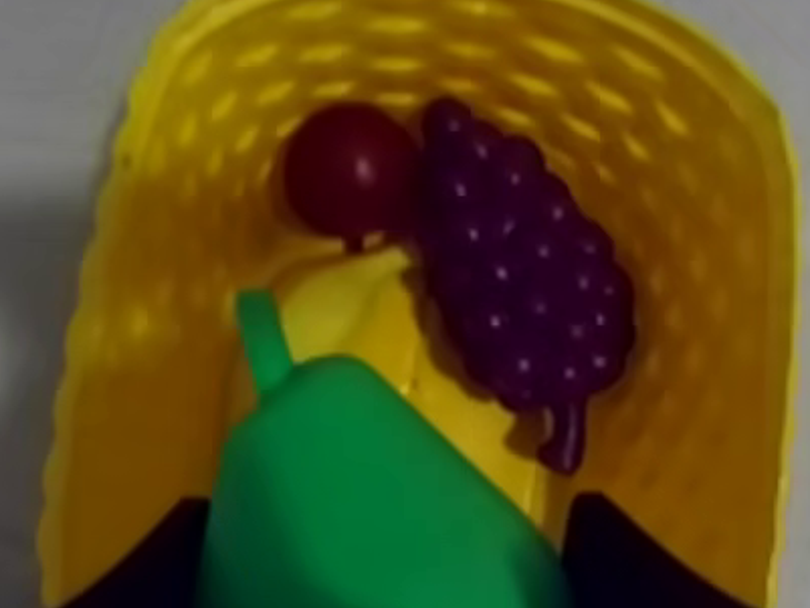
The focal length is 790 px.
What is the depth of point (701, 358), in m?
0.23
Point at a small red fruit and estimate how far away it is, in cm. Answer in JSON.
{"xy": [352, 168], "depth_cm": 27.4}
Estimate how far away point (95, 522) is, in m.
0.19
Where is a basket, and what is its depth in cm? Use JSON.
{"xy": [744, 200], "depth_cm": 21.5}
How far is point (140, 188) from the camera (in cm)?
20.0
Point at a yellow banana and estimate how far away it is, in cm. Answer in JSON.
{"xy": [352, 312], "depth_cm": 28.4}
